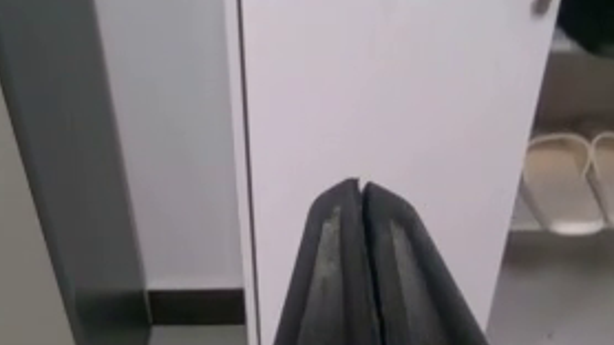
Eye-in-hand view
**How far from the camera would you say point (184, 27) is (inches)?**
It's roughly 33.3 inches from the lens.

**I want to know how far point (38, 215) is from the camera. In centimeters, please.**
Estimated at 66.0 centimeters.

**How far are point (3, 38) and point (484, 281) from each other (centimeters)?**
They're about 47.6 centimeters apart.

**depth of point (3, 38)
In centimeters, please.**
It's about 57.0 centimeters away.

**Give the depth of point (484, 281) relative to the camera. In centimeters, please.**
Point (484, 281) sits about 71.4 centimeters away.

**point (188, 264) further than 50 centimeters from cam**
yes

